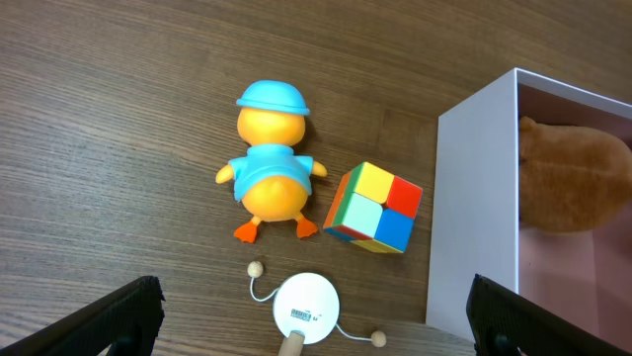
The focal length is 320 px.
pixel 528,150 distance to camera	10.0 inches
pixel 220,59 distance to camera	10.7 inches
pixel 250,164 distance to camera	8.8 inches
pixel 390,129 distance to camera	11.8 inches
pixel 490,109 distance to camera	9.7 inches
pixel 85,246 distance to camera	8.6 inches
